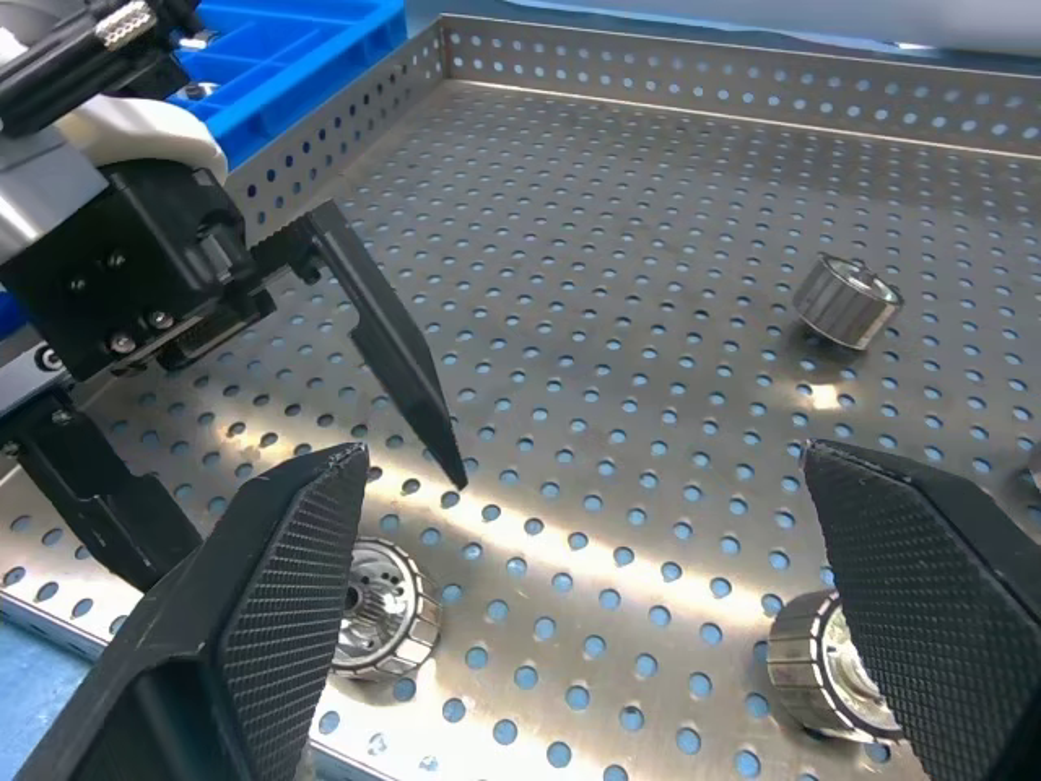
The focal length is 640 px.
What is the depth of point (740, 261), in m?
0.326
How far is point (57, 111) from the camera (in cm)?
10.5
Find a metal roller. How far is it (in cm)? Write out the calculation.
Position in the image: (843, 301)
Edge pixels: (808, 275), (882, 328)
Size in the image = sqrt((882 - 808)^2 + (328 - 275)^2) = 91 px
Real size: about 3.6 cm
Distance from the camera = focal length * real size / size in the image = 640 * 3.6 / 91 = 25.3 cm
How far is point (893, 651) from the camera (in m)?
0.078
